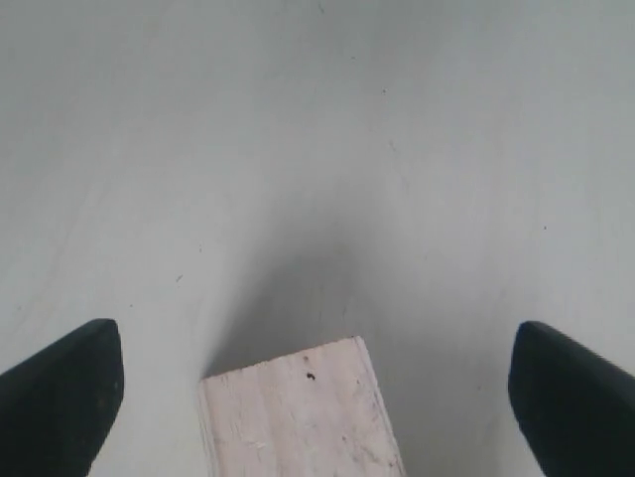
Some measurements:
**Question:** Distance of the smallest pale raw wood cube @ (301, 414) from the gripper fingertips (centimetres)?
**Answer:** 6.1 centimetres

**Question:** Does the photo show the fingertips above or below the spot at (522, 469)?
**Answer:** above

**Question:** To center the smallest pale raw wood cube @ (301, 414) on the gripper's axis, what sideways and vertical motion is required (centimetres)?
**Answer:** 0.4 centimetres left and 5.0 centimetres down

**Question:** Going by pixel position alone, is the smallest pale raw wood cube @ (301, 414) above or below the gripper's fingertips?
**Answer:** below

